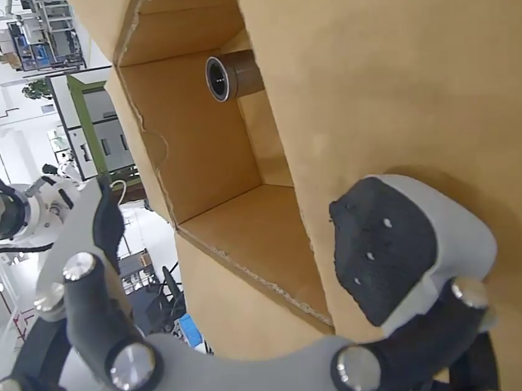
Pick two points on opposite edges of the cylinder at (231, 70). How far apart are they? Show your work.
True size ≈ 4.8 cm
Edge pixels: (226, 53), (239, 97)
Size in pixels = √((239 - 226)² + (97 - 53)²) = 46 px
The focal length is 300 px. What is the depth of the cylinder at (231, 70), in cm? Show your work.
Distance = focal length × true size / size in pixels = 300 × 4.8 / 46 = 31.3 cm
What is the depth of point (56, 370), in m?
0.069
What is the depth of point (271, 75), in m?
0.124
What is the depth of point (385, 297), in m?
0.082
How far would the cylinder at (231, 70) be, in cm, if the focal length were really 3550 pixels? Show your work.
Distance = focal length × true size / size in pixels = 3550 × 4.8 / 46 = 370.4 cm
